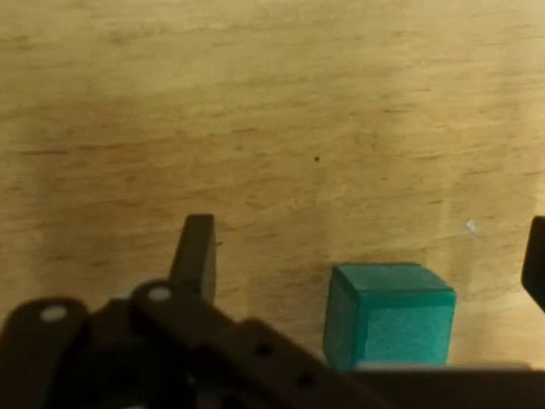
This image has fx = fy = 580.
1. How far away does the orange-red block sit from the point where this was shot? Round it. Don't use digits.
No orange-red block visible.
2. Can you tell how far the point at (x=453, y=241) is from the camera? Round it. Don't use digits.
Twenty centimetres.
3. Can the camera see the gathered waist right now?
No.
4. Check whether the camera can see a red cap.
No.
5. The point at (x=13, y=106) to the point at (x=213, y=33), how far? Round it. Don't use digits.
Six centimetres.
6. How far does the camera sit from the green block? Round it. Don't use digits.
Eighteen centimetres.
